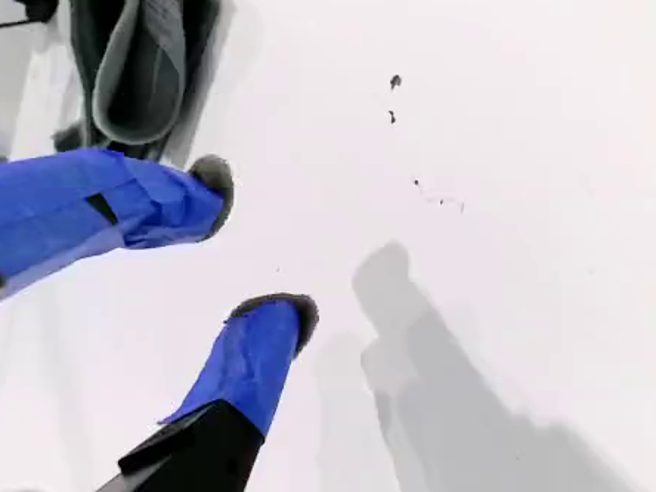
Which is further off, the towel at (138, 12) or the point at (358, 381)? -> The towel at (138, 12).
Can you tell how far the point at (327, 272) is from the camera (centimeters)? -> 16.4 cm.
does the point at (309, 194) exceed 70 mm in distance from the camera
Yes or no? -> Yes.
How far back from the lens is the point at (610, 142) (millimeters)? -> 106 mm.
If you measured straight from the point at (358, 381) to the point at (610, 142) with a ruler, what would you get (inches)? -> 3.0 in.
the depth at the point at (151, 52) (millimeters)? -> 244 mm.
